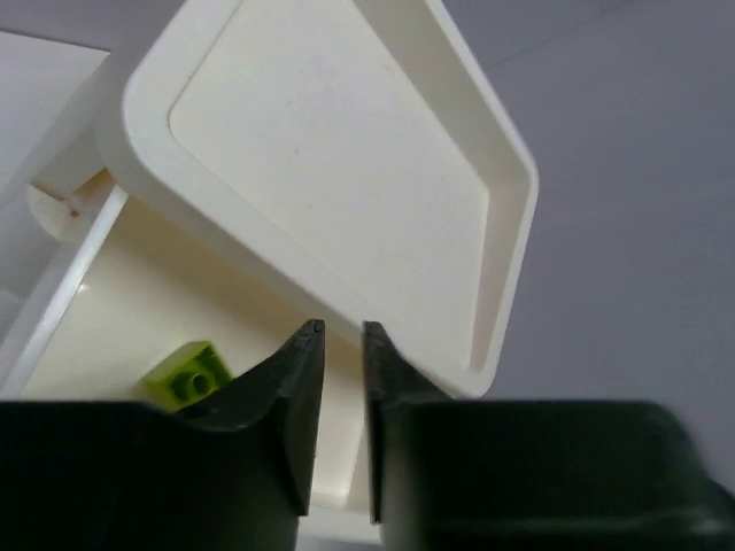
camera depth of the spot at pixel (x=719, y=299) (cm): 55.7
3D distance between the spot at pixel (x=366, y=98) and the spot at pixel (x=542, y=318) (cm): 54.4
the spot at pixel (x=614, y=109) depth (from camera) (cm): 58.4
the spot at pixel (x=175, y=356) depth estimate (cm): 22.4
further back: the spot at pixel (x=381, y=71) or the spot at pixel (x=542, y=318): spot at pixel (x=542, y=318)
